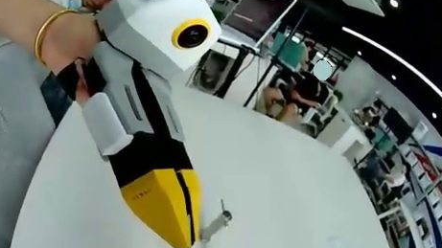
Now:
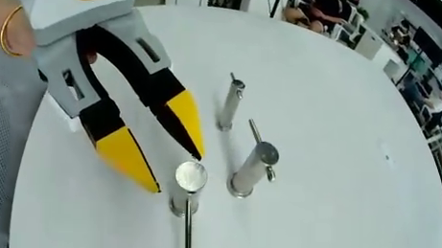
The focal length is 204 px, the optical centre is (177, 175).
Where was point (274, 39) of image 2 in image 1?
[255, 140]
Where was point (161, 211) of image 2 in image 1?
out of view
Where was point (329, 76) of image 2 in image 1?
[297, 179]
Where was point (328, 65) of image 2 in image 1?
[298, 167]
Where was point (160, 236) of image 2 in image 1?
out of view
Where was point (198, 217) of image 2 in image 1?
out of view
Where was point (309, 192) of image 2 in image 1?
out of view
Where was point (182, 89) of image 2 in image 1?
moved
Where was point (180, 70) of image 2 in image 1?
hidden
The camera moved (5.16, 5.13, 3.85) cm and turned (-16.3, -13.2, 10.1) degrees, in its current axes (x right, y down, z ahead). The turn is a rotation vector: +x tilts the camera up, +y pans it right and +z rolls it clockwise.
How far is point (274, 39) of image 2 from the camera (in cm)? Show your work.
In image 1: (255, 140)
Lens distortion: too large to triangulate
Estimated depth ≈ 34.4 cm
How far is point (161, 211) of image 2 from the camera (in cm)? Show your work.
In image 1: out of view, so can't triangulate
Estimated depth ≈ 17.9 cm
